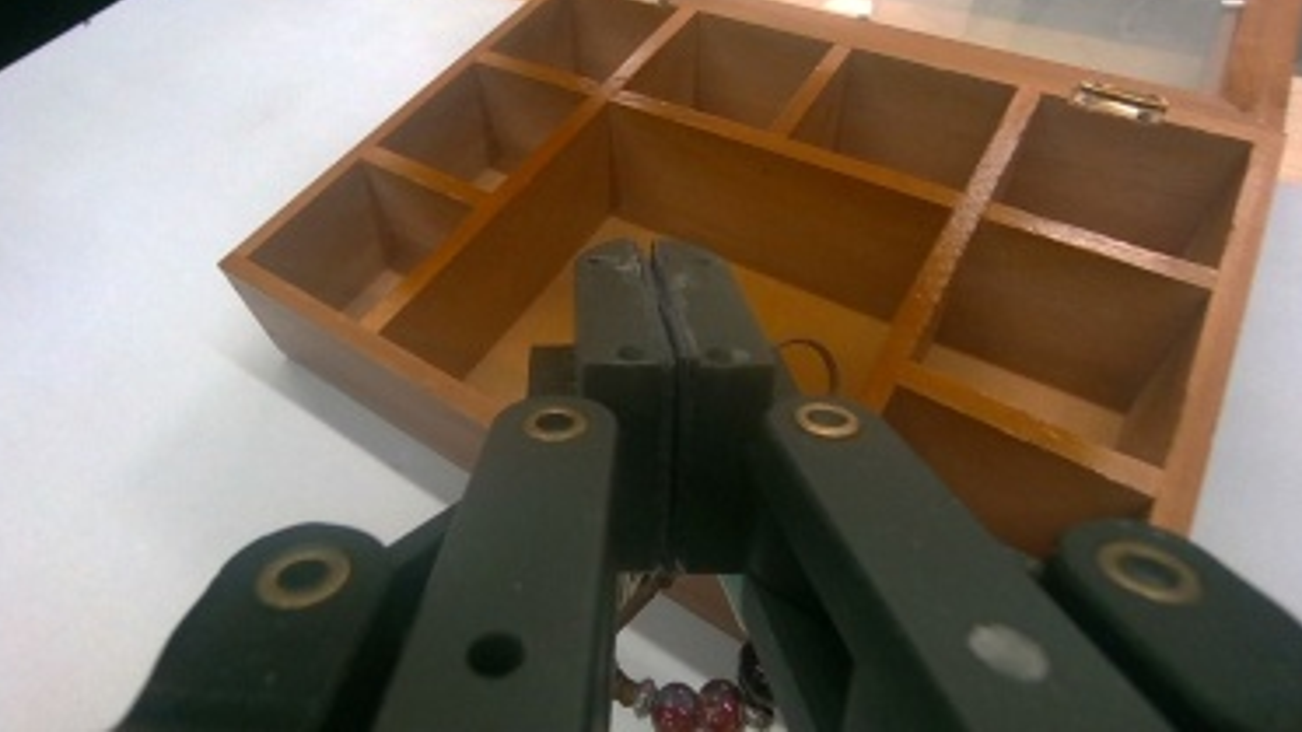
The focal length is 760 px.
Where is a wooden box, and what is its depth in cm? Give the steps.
Position in the image: (981, 218)
Opposite edges: (373, 136), (1254, 259)
Apparent span = √((1254 − 373)² + (259 − 136)²) = 890 px
Actual span ≈ 26.4 cm
Depth = focal length × actual span ÷ apparent span = 760 × 26.4 ÷ 890 = 22.5 cm
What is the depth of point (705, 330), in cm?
8.9
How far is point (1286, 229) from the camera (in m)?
0.260
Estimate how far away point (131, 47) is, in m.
0.452
